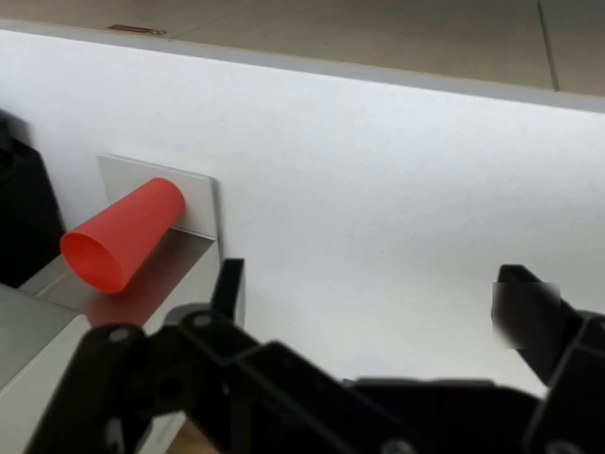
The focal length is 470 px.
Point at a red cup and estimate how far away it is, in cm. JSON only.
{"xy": [106, 248], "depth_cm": 50.3}
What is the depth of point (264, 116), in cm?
54.0
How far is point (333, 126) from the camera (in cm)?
51.4
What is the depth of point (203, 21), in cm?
74.6
